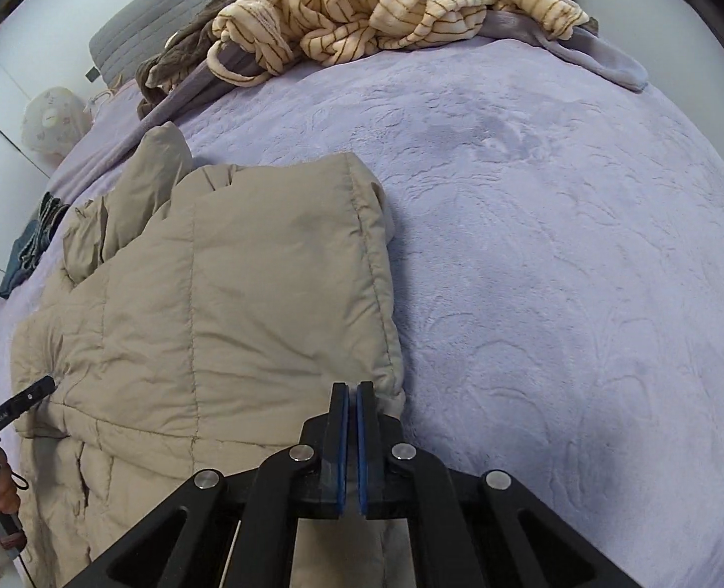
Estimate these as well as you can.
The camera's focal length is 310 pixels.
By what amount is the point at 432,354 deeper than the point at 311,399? ~0.029 metres
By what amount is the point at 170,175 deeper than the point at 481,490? ~0.156 metres
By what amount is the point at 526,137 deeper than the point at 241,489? ~0.134 metres
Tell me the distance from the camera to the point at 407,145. ~0.218 metres
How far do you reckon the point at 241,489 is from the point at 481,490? ~0.061 metres
